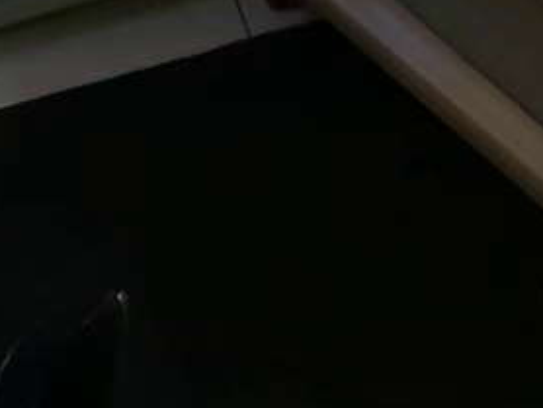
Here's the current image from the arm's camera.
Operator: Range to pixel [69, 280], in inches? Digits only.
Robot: 26.7
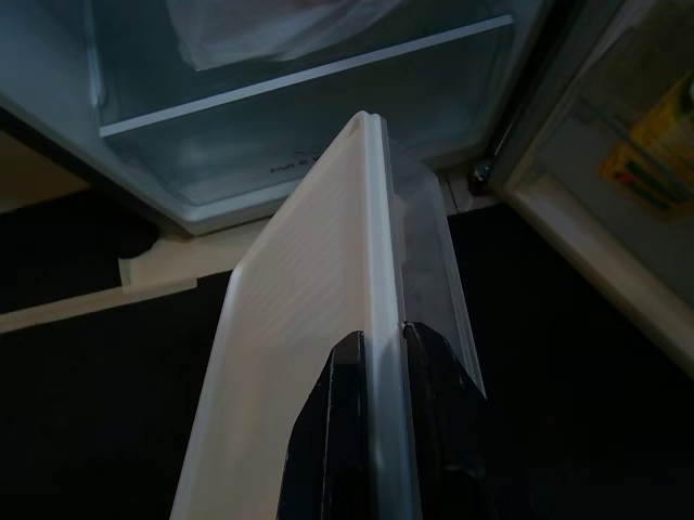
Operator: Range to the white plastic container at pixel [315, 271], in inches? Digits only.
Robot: 7.9
